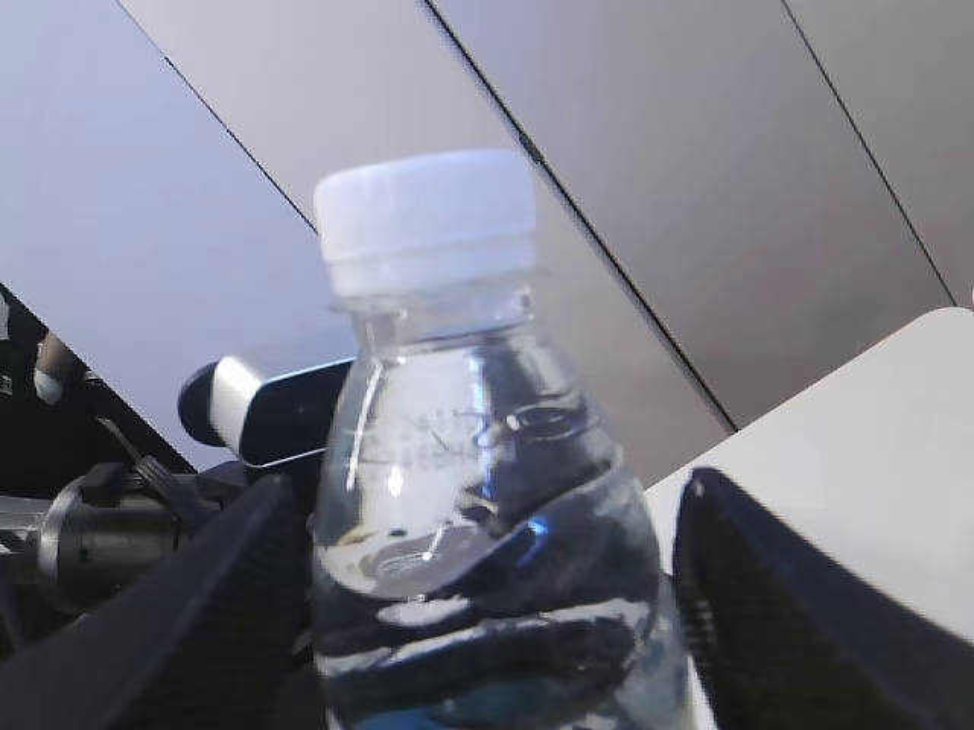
Operator: Estimate depth: the bottle at pixel column 458, row 458.
(A) 5 centimetres
(B) 1 centimetre
(C) 10 centimetres
(D) 2 centimetres
Robot: C
